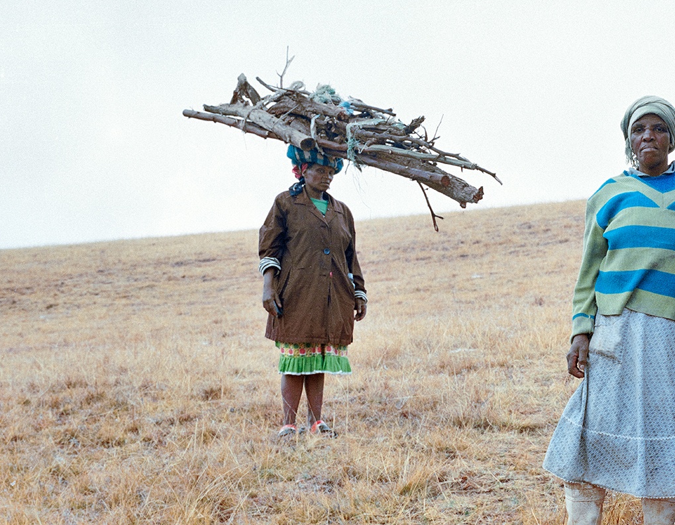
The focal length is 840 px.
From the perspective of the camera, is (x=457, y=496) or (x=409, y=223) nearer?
(x=457, y=496)

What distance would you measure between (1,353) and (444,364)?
10.1m

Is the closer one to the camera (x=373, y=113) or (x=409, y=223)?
(x=373, y=113)

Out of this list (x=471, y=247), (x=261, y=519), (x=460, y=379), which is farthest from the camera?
(x=471, y=247)

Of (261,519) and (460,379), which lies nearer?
(261,519)

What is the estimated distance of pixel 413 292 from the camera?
18.7m

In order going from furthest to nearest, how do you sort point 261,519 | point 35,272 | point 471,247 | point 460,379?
point 35,272 → point 471,247 → point 460,379 → point 261,519

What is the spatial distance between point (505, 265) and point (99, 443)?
14.5 meters

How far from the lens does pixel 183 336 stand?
15910 millimetres

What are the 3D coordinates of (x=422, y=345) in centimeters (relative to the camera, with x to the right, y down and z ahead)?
(117, 111, 1121)

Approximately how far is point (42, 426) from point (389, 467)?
4274mm

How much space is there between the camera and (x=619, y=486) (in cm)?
369

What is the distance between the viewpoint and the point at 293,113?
7250 mm

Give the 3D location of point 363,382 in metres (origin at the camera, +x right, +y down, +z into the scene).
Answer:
(0.32, 1.33, 9.35)

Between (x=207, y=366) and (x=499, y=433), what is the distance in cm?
531

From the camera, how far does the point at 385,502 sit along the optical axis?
5.40m

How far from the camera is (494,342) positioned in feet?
34.2

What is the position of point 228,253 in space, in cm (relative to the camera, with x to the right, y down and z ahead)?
(-413, -38, 3299)

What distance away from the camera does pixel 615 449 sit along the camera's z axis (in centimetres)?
374

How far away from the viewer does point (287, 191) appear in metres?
7.45

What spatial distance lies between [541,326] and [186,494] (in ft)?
21.2

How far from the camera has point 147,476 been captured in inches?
256

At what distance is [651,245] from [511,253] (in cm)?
1973
